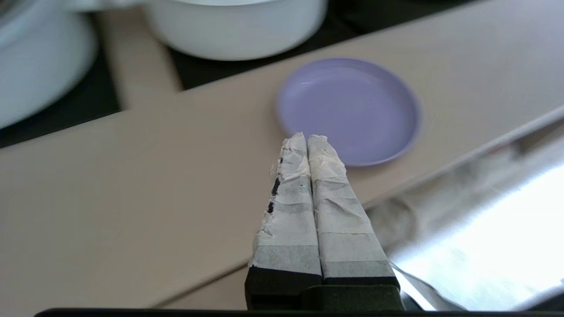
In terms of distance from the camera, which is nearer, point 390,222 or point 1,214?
point 1,214

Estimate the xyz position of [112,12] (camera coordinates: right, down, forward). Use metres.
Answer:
(-0.330, -0.289, 0.546)

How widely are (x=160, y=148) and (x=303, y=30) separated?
0.309 metres

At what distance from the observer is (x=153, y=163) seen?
0.375 meters

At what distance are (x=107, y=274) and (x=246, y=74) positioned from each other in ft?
1.109

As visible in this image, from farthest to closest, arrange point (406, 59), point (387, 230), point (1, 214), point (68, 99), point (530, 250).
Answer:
point (530, 250), point (387, 230), point (406, 59), point (68, 99), point (1, 214)

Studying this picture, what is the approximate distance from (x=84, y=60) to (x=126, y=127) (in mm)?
153

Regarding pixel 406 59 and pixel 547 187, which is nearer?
pixel 406 59

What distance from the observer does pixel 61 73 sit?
40.8 centimetres

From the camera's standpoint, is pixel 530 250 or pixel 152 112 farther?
pixel 530 250

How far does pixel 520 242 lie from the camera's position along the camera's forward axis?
121.6cm

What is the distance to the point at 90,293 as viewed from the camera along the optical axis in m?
0.292

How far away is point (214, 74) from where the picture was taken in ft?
1.529

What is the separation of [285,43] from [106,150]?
0.320m

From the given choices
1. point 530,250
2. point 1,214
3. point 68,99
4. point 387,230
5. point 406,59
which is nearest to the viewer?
point 1,214

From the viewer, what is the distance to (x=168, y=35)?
474 mm

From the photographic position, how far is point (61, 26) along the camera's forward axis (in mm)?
391

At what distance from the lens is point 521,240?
1.220 metres

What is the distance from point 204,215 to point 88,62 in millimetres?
345

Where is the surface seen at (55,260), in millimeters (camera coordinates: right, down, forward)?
(-248, 108, 308)

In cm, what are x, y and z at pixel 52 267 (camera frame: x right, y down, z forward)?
(-24.9, 11.4, 30.4)

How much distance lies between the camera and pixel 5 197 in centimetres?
34.4

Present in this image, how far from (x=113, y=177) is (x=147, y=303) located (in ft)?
0.540
